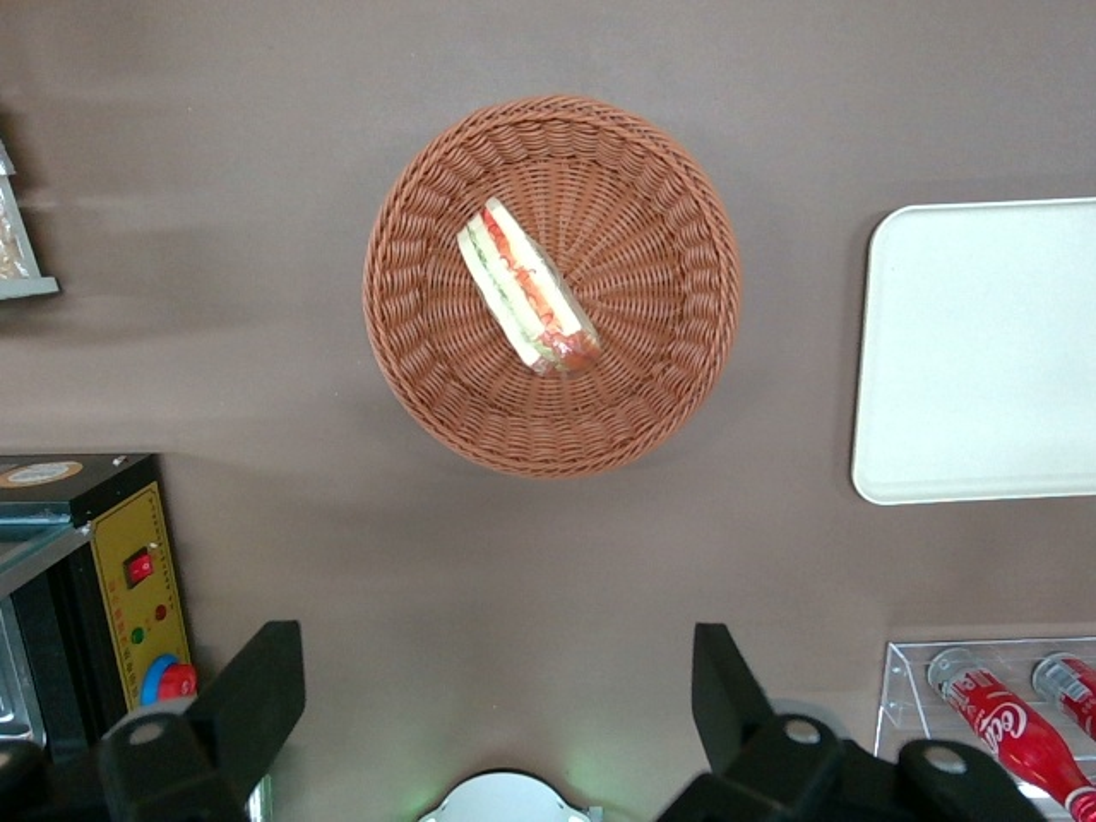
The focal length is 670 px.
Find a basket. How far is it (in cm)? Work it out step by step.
Pixel: (430, 360)
Edges: (552, 98), (552, 476)
Apparent span = 476 - 98 = 378 px
Actual span ≈ 29.0 cm
Depth = focal length * actual span / apparent span = 670 * 29.0 / 378 = 51.4 cm
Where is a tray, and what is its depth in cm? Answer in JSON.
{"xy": [983, 353], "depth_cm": 58.4}
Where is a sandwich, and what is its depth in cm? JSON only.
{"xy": [528, 288], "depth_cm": 47.0}
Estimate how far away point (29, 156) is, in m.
0.54
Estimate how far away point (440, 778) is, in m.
0.71
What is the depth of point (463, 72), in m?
0.52
